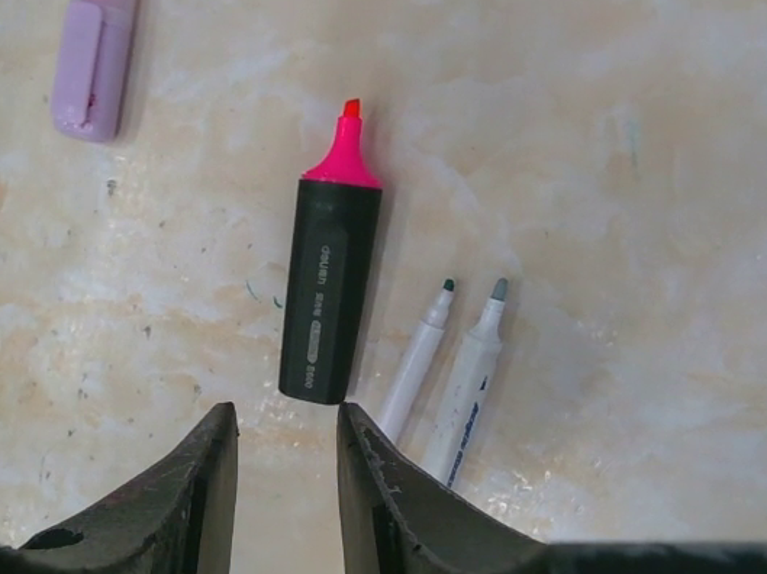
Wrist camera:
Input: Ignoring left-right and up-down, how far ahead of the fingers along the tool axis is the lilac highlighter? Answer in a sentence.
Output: The lilac highlighter is 5.2 inches ahead.
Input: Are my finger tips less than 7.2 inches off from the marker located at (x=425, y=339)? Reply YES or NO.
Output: YES
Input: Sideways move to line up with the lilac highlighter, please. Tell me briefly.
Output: About 2.7 inches to the left.
